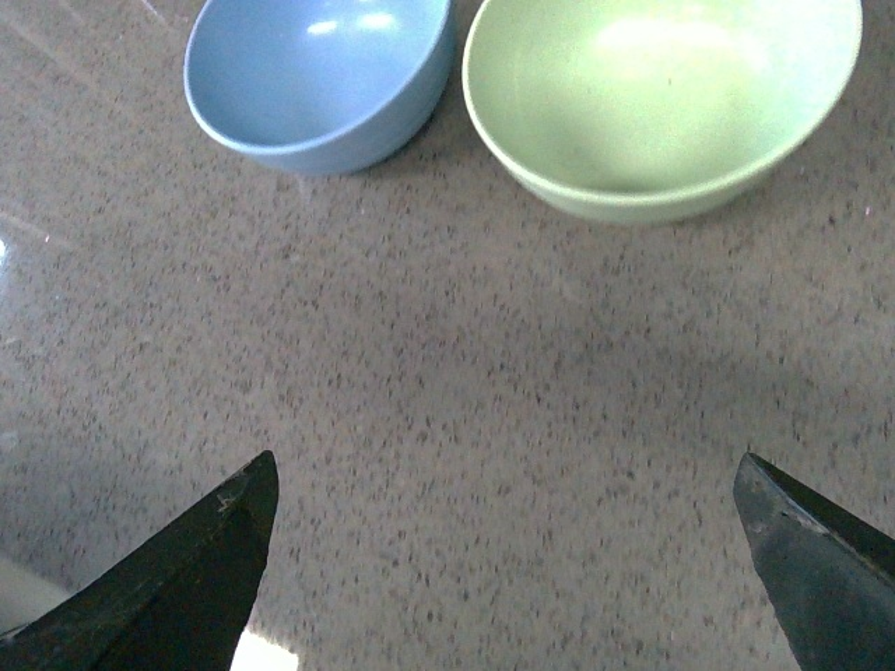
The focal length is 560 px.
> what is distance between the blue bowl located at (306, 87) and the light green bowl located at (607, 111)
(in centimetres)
Roughly 16.3 cm
